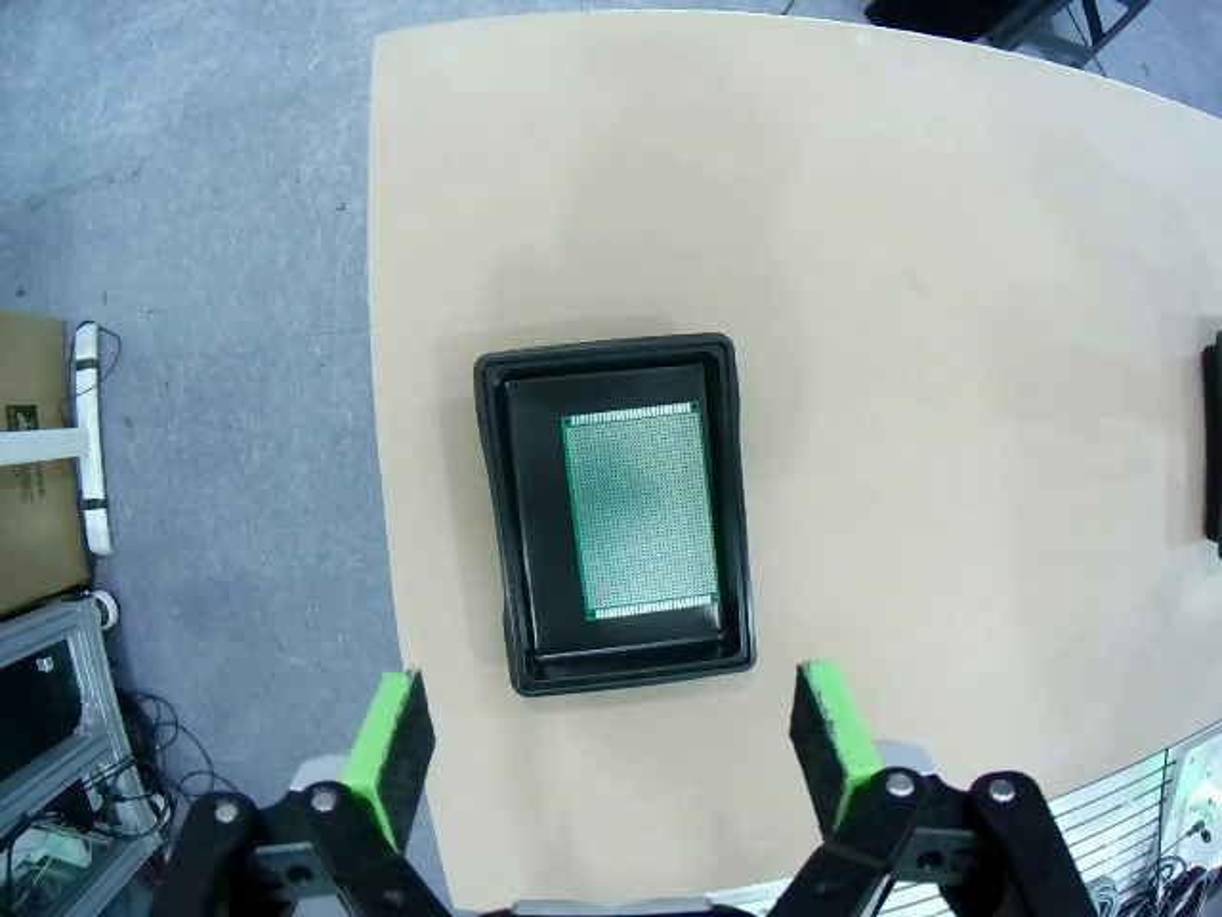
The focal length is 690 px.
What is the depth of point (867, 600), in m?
0.413
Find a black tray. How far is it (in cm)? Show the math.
Pixel: (583, 625)
Opposite edges: (601, 343), (639, 683)
Size in the image = sqrt((639 - 601)^2 + (683 - 343)^2) = 342 px
Real size ≈ 18.9 cm
Depth = focal length * real size / size in the image = 690 * 18.9 / 342 = 38.1 cm
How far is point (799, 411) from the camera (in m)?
0.401
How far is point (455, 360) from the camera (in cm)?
38.3
